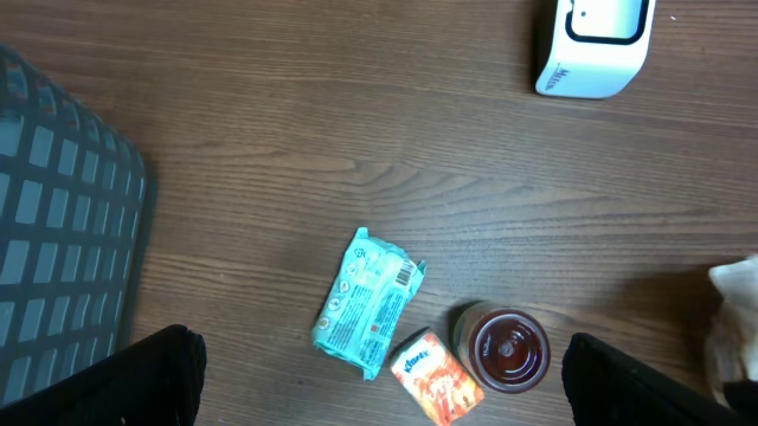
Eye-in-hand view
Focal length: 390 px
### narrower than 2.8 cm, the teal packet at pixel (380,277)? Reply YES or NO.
NO

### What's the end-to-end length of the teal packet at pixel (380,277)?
11.4 cm

